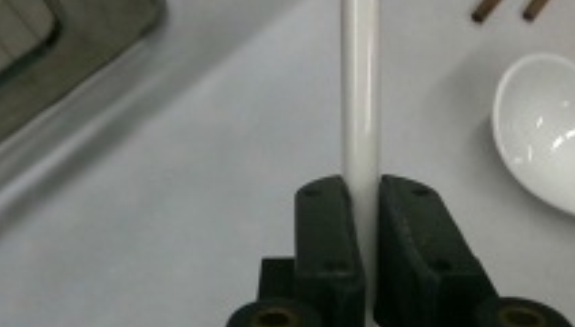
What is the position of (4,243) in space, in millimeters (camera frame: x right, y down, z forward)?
(-85, 24, 179)

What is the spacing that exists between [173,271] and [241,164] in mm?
39

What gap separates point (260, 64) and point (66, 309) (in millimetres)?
97

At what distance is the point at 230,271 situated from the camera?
0.18 metres

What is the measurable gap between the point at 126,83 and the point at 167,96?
1.4cm

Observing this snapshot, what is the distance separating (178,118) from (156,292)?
55 mm

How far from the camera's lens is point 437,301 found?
0.07 meters

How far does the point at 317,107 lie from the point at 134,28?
6.2 cm

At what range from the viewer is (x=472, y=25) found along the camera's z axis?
0.670 ft

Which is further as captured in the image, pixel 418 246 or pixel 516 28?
pixel 516 28

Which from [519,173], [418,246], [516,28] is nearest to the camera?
[418,246]

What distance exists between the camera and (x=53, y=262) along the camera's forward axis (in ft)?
0.59

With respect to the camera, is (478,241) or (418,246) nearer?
(418,246)

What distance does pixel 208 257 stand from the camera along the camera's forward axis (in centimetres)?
18.1

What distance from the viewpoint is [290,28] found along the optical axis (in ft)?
0.66

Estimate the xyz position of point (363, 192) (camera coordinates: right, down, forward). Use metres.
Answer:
(0.012, 0.004, 0.091)

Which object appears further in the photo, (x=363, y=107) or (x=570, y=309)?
(x=570, y=309)

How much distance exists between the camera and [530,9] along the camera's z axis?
0.20 meters

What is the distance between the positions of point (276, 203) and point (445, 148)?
0.192 feet

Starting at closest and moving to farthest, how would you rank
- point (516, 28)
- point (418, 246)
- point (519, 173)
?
point (418, 246), point (519, 173), point (516, 28)

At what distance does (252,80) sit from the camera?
19.6 cm

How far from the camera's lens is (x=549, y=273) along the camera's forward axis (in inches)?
7.28

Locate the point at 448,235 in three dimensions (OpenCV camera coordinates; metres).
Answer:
(0.022, 0.010, 0.080)
